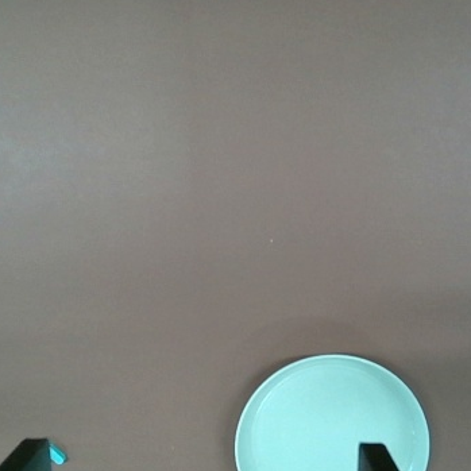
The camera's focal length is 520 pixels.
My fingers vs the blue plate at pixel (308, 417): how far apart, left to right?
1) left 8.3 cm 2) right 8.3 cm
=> 2
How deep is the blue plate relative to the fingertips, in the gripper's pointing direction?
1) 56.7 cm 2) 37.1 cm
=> 2
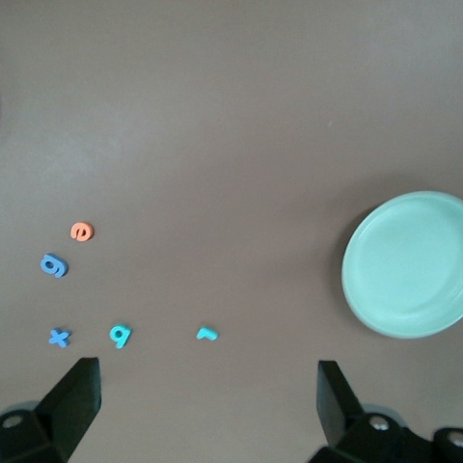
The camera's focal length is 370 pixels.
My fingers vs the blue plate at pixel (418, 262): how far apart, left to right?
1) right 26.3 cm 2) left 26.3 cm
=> 1
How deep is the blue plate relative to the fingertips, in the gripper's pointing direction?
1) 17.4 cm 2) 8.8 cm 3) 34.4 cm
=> 3
